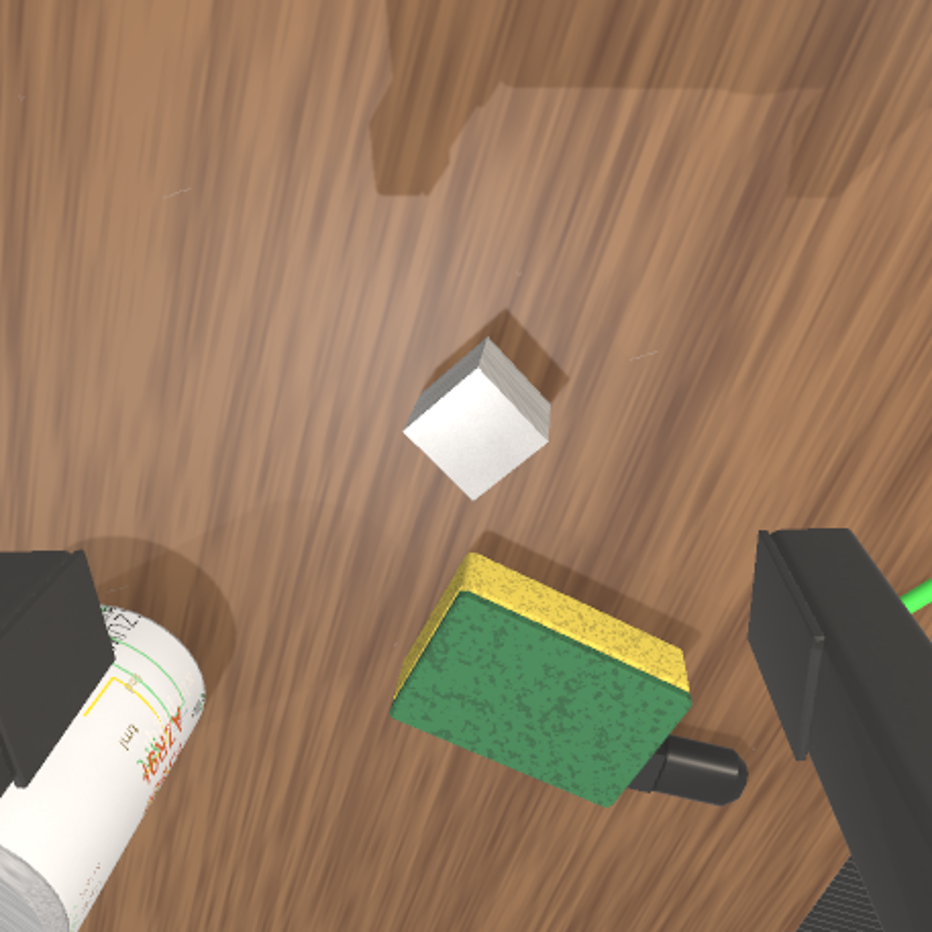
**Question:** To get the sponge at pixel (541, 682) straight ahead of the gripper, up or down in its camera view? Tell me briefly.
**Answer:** Down, as the camera sees it.

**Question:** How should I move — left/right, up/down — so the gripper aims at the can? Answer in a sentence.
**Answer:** Move the gripper 125 millimeters to the left and 128 millimeters down.

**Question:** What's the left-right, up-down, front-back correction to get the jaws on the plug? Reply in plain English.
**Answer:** 81 millimeters to the right, 179 millimeters down and 135 millimeters forward, relative to the hand.

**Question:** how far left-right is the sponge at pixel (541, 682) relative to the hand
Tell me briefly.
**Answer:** About 20 millimeters to the right, I think.

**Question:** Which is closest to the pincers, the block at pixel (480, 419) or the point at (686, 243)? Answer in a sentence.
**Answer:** The block at pixel (480, 419) is nearest.

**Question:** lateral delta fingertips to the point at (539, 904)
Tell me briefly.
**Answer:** Roughly 18 millimeters to the right for the point at (539, 904).

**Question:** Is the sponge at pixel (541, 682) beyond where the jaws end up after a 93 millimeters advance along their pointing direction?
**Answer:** Yes.

